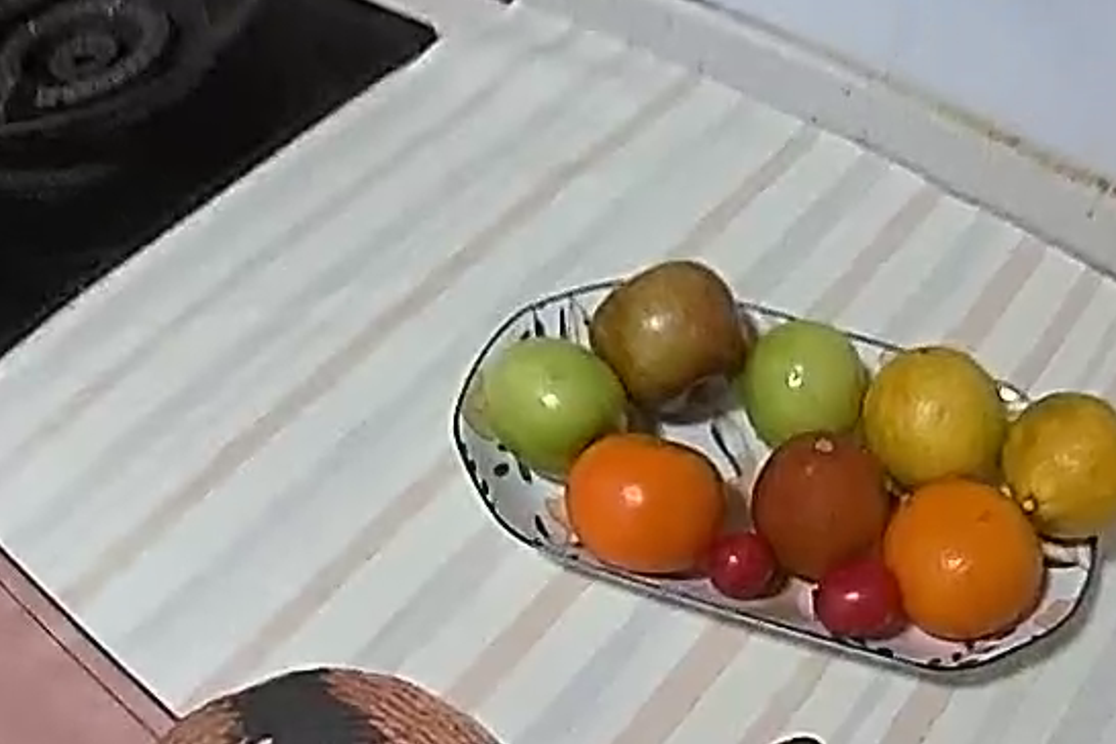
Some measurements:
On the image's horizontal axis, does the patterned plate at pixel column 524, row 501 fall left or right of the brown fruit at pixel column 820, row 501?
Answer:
left
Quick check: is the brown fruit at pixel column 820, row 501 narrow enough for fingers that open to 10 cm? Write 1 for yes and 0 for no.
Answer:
1
